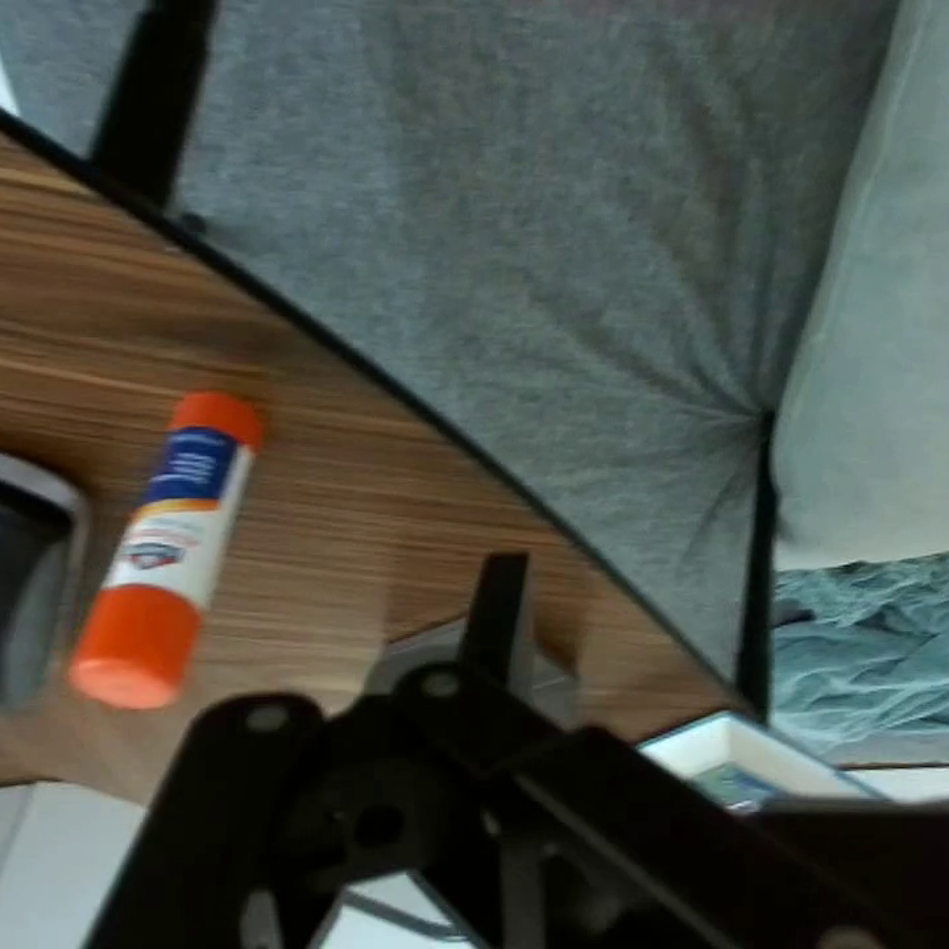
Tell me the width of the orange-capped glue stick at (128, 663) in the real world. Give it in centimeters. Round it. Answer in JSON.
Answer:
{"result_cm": 3}
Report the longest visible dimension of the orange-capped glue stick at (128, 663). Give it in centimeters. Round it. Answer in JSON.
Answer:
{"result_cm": 11}
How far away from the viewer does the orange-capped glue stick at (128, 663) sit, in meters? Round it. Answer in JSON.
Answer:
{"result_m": 0.27}
